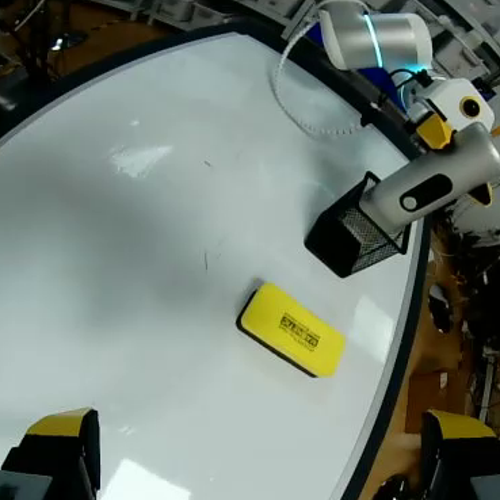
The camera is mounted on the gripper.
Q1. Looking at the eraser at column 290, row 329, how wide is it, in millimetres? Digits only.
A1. 55

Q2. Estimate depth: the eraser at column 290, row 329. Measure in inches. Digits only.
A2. 11

